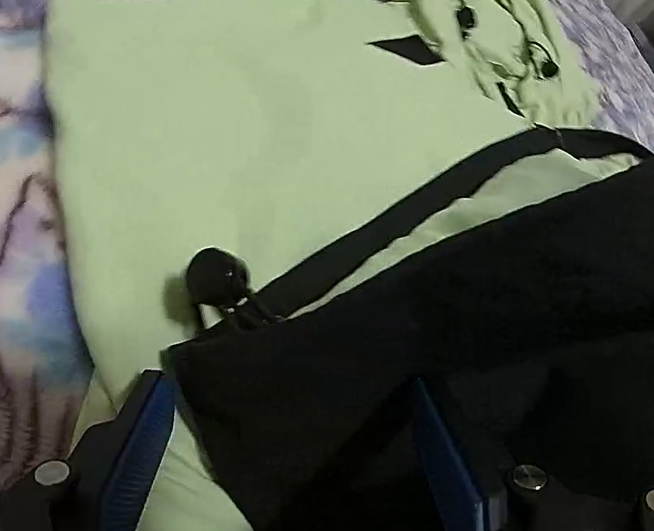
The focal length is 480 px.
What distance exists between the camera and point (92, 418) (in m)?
0.109

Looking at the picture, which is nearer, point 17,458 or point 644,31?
point 17,458

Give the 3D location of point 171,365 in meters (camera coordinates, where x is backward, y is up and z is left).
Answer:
(-0.120, -0.027, 0.041)

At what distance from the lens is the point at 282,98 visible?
0.187 metres

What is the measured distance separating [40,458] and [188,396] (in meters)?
0.044

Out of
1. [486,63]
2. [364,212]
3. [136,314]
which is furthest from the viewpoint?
[486,63]

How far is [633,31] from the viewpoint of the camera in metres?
1.175

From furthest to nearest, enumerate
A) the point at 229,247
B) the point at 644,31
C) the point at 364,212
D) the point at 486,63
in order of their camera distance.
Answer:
the point at 644,31
the point at 486,63
the point at 364,212
the point at 229,247

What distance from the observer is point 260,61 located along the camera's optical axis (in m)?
0.194

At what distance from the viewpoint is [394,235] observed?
6.87 inches

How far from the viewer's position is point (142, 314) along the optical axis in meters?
0.124

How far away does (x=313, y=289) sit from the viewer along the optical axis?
0.148m

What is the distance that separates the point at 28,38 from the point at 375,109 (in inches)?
6.14

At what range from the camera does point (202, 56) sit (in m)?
0.179

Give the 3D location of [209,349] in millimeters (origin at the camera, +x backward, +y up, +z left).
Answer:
(-122, -22, 31)

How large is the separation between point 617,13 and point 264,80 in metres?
1.446

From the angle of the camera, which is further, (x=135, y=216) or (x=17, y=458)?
(x=135, y=216)

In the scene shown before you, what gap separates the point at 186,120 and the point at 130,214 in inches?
1.76

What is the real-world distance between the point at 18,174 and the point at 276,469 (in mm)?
119

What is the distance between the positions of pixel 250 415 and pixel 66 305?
0.061 metres

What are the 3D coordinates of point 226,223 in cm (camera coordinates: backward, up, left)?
(-14.8, 1.3, 3.2)

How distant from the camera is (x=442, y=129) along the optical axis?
0.226 m

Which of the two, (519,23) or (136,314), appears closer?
(136,314)
